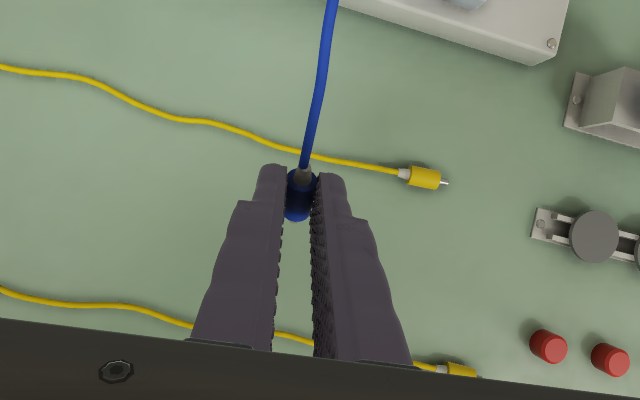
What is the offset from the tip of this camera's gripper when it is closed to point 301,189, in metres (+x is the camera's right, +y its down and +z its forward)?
(0.001, -0.002, -0.010)

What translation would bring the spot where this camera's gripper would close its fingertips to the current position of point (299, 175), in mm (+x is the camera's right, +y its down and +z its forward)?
(1, -7, -12)

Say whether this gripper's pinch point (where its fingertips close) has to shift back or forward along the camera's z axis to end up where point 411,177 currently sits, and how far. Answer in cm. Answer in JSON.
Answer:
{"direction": "forward", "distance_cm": 12.9}

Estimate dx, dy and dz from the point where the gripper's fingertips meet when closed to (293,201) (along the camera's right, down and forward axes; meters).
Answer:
(-0.002, 0.003, -0.004)

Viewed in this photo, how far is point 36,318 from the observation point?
1.028 ft

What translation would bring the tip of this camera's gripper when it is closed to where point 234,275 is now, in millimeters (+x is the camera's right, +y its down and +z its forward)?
(-12, 21, -92)

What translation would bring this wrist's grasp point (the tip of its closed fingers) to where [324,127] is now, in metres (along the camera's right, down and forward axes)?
(0.012, -0.050, 0.132)

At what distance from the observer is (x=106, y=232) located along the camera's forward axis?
319mm

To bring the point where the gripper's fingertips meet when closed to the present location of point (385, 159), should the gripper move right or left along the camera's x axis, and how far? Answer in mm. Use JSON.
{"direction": "right", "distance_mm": 57}

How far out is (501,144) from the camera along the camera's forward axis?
0.36 m

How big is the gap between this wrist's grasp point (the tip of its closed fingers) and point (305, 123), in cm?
14.0

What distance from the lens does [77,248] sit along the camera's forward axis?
1.038 feet

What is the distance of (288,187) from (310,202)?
13mm

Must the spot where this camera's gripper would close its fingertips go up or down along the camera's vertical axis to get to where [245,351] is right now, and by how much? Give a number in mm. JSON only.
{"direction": "down", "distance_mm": 27}

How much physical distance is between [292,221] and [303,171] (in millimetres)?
36

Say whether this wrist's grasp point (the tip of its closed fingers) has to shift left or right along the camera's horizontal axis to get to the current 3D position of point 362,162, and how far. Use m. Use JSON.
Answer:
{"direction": "right", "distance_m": 0.040}

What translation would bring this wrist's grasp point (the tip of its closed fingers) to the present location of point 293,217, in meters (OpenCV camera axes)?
(-0.003, 0.011, 0.004)

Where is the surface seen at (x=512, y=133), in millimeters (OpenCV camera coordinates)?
(148, -51, 363)

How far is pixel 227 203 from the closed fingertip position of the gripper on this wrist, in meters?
0.14
